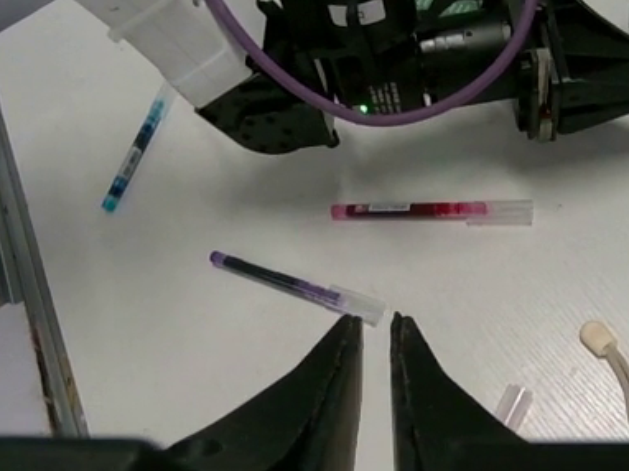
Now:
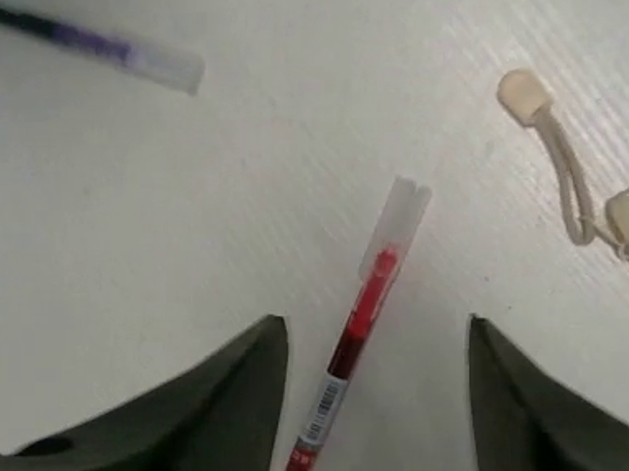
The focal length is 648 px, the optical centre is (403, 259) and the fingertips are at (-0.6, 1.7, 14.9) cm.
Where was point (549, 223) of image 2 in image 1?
[617, 424]
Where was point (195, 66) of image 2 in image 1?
[378, 309]
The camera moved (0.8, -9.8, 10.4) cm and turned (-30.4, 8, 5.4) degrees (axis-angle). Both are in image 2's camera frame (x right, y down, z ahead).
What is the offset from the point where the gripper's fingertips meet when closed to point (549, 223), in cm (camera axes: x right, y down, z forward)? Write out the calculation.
Match in image 1: (617, 424)
Lens distortion: small
With the camera's turn undone = (617, 424) rotated by (30.4, -8, -5.4) degrees = (519, 55)
Parallax in y = 55 − 223 = -168 px
Pixels from centre = 55 − 259 = -204 px
Depth = (focal length × move down − pixels from centre × move ahead) ÷ parallax = (648 × (-9.8) − (-204) × 10.4) ÷ (-168) = (-6350.4 − (-2121.6)) ÷ (-168) = -4228.8 ÷ (-168) = 25.2 cm
Right of the camera = (x − centre x) × depth ÷ focal length = (549 − 403) × 25.2 ÷ 648 = 5.7 cm
Down from the camera = (y − centre y) × depth ÷ focal length = (223 − 259) × 25.2 ÷ 648 = -1.4 cm
Offset = (right, down, depth) − fingertips = (5.7, -1.4, 25.2) − (-0.6, 1.7, 14.9) = (6.3, -3.1, 10.3) cm
Would closing now pinch that exact spot? no
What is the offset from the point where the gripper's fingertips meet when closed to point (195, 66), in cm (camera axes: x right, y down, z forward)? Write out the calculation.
Match in image 1: (378, 309)
Lens distortion: small
With the camera's turn undone = (378, 309) rotated by (30.4, -8, -5.4) degrees = (264, -52)
Parallax in y = -52 − 66 = -118 px
Pixels from centre = -52 − 259 = -311 px
Depth = (focal length × move down − pixels from centre × move ahead) ÷ parallax = (648 × (-9.8) − (-311) × 10.4) ÷ (-118) = (-6350.4 − (-3234.4)) ÷ (-118) = -3116 ÷ (-118) = 26.4 cm
Right of the camera = (x − centre x) × depth ÷ focal length = (195 − 403) × 26.4 ÷ 648 = -8.5 cm
Down from the camera = (y − centre y) × depth ÷ focal length = (66 − 259) × 26.4 ÷ 648 = -7.9 cm
Offset = (right, down, depth) − fingertips = (-8.5, -7.9, 26.4) − (-0.6, 1.7, 14.9) = (-7.9, -9.6, 11.5) cm
Would closing now pinch that exact spot? no
